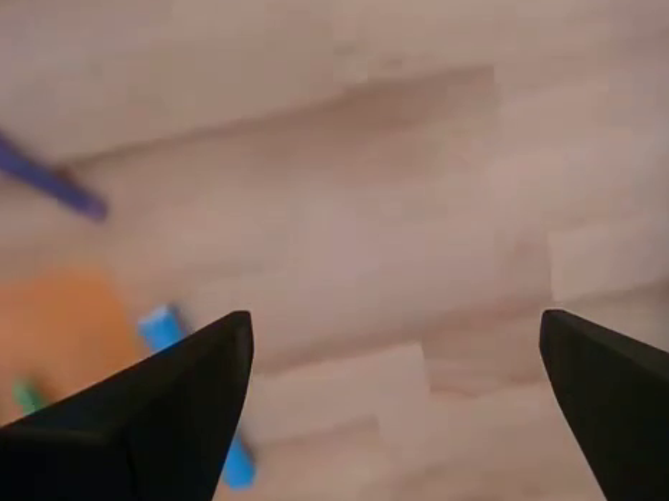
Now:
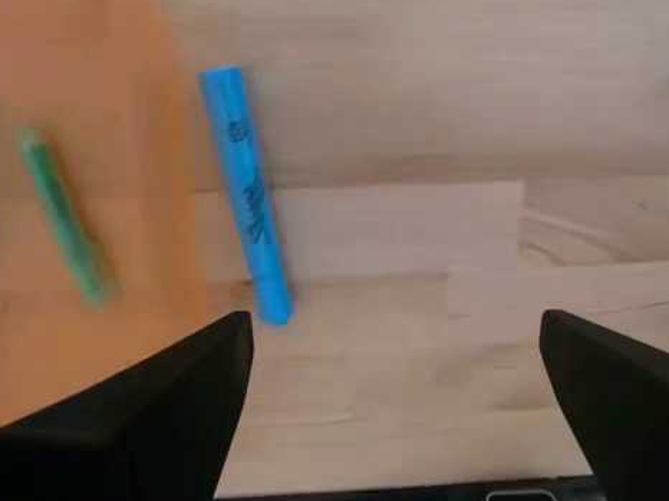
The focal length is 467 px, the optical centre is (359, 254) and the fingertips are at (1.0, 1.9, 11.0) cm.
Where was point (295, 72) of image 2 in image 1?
[215, 297]
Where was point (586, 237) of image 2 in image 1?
[485, 372]
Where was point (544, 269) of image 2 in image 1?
[457, 402]
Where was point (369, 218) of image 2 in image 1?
[301, 391]
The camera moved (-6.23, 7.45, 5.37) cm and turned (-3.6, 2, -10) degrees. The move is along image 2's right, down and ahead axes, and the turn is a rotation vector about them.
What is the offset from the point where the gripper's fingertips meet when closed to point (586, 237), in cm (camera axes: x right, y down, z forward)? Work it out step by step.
Match in image 1: (485, 372)
Lens distortion: small
With the camera's turn undone = (485, 372) rotated by (3.6, -2, 10) degrees = (447, 359)
Parallax in x = 447 - 586 = -139 px
Pixels from centre = 447 - 359 = 88 px
Depth = (focal length * move right - pixels from centre * move ahead) / parallax = (467 * (-6.23) - 88 * 5.37) / (-139) = (-2909.41 - 472.56) / (-139) = -3381.97 / (-139) = 24.3 cm
Right of the camera = (x - centre x) * depth / focal length = (586 - 359) * 24.3 / 467 = 11.8 cm
Down from the camera = (y - centre y) * depth / focal length = (237 - 254) * 24.3 / 467 = -0.9 cm
Offset = (right, down, depth) - fingertips = (11.8, -0.9, 24.3) - (1.0, 1.9, 11.0) = (10.8, -2.8, 13.3) cm
Between the fingers? no
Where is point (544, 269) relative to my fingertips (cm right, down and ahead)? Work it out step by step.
Match in image 1: (457, 402)
Lens distortion: small
With the camera's turn undone = (457, 402) rotated by (3.6, -2, 10) degrees = (415, 383)
Parallax in x = 415 - 544 = -129 px
Pixels from centre = 415 - 359 = 56 px
Depth = (focal length * move right - pixels from centre * move ahead) / parallax = (467 * (-6.23) - 56 * 5.37) / (-129) = (-2909.41 - 300.72) / (-129) = -3210.13 / (-129) = 24.9 cm
Right of the camera = (x - centre x) * depth / focal length = (544 - 359) * 24.9 / 467 = 9.9 cm
Down from the camera = (y - centre y) * depth / focal length = (269 - 254) * 24.9 / 467 = 0.8 cm
Offset = (right, down, depth) - fingertips = (9.9, 0.8, 24.9) - (1.0, 1.9, 11.0) = (8.9, -1.1, 13.9) cm
Between the fingers? no
